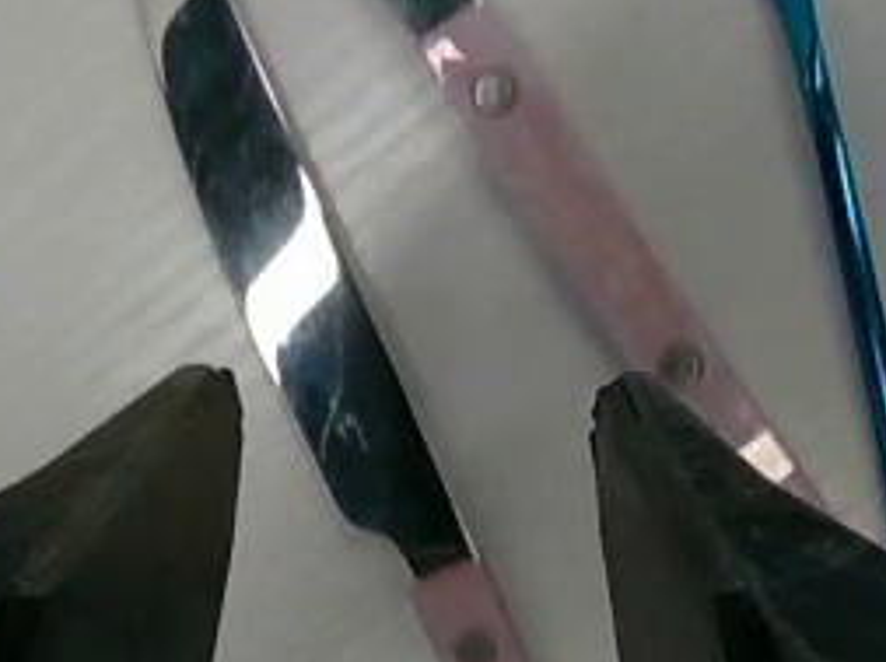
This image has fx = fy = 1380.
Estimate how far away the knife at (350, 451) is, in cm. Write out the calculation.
Physical size ≈ 1.6 cm
Opposite edges: (317, 467), (413, 424)
Apparent size = √((413 − 317)² + (467 − 424)²) = 105 px
Depth = focal length × physical size ÷ apparent size = 1380 × 1.6 ÷ 105 = 21.0 cm
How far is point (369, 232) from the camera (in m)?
0.204
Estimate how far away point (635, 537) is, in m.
0.118
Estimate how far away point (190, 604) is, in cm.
12.6
